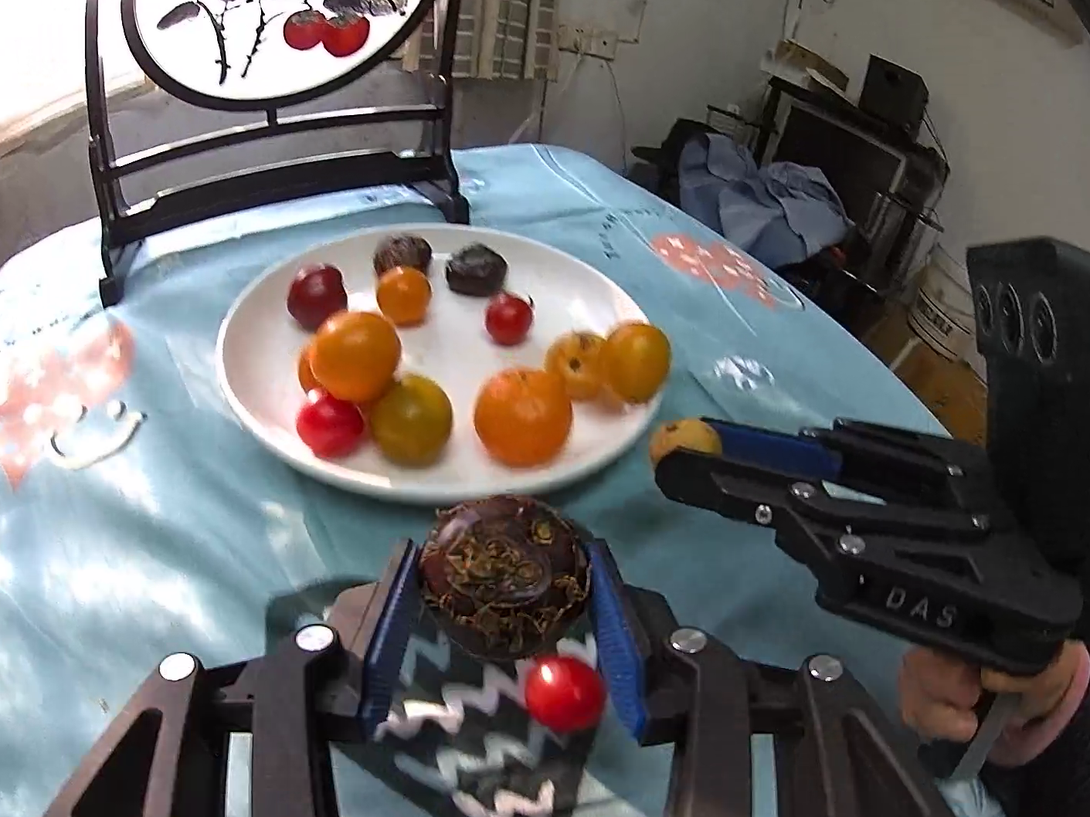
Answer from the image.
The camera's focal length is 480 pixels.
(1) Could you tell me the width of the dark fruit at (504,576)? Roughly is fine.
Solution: Somewhere near 4 centimeters.
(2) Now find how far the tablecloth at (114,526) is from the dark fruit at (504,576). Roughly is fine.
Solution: Roughly 20 centimeters.
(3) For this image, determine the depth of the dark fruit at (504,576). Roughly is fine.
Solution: Estimated at 10 centimeters.
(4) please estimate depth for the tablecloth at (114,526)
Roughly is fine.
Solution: About 17 centimeters.
